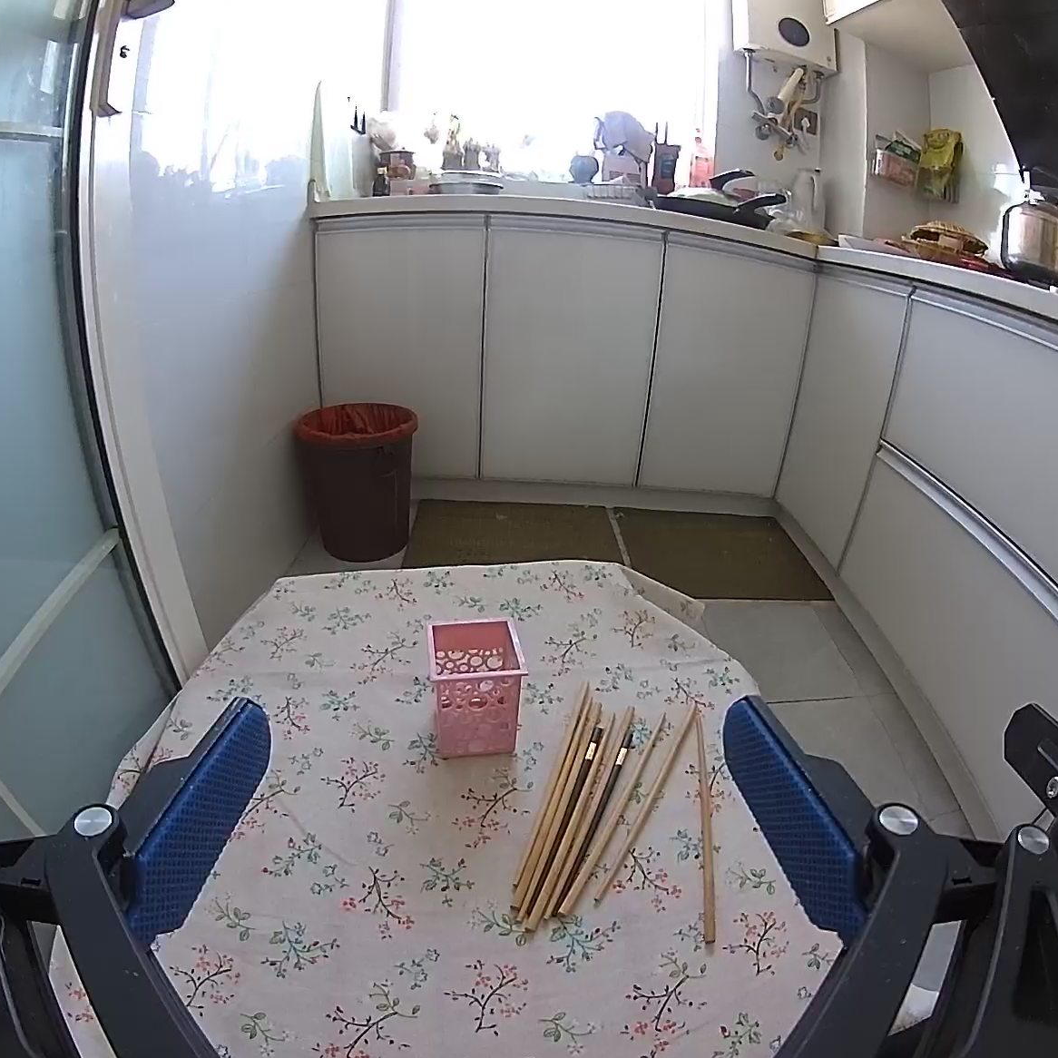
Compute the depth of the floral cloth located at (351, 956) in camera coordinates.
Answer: Maybe 0.303 meters.
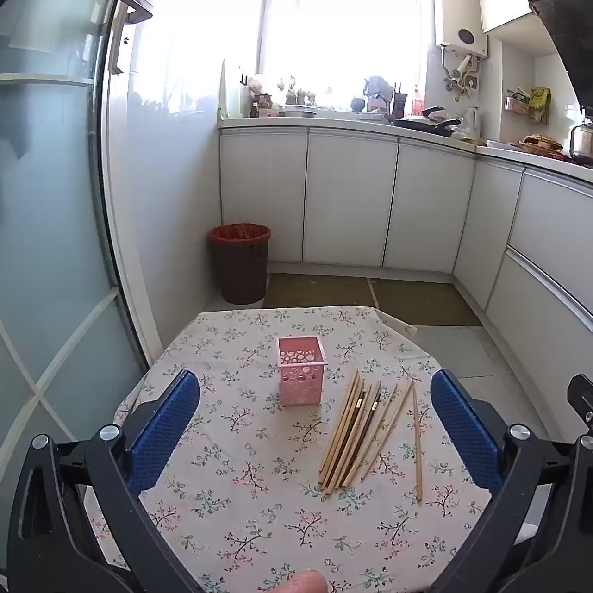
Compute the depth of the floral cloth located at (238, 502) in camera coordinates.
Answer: Maybe 0.305 meters.
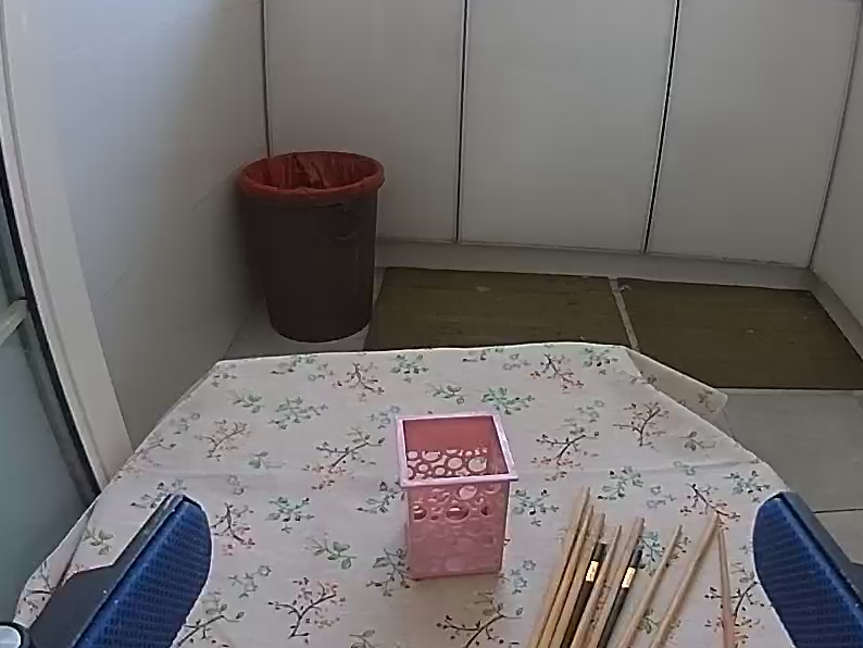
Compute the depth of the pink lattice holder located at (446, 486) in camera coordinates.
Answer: Maybe 0.421 meters.
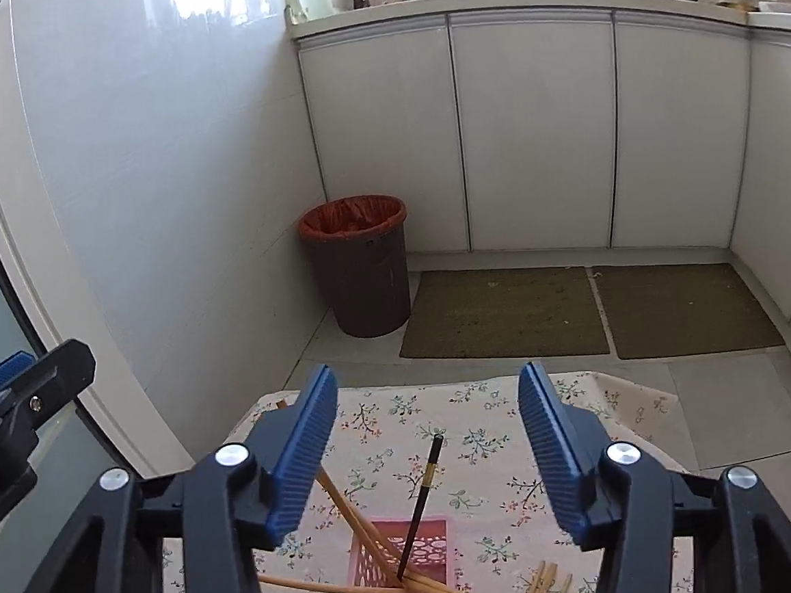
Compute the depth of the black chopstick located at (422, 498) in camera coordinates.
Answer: Maybe 0.276 meters.
